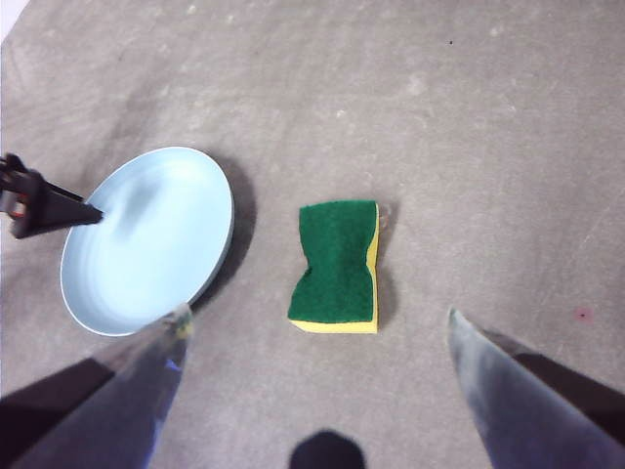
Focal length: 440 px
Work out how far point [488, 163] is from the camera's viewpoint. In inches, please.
Estimated at 14.2 in.

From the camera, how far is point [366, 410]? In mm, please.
The camera is 319 mm from point [366, 410].

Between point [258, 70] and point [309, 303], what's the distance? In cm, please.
Best guess: 30.7 cm.

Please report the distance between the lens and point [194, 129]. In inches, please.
20.1 in or so.

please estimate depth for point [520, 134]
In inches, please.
It's roughly 14.3 in from the lens.

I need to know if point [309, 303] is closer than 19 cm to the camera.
Nope

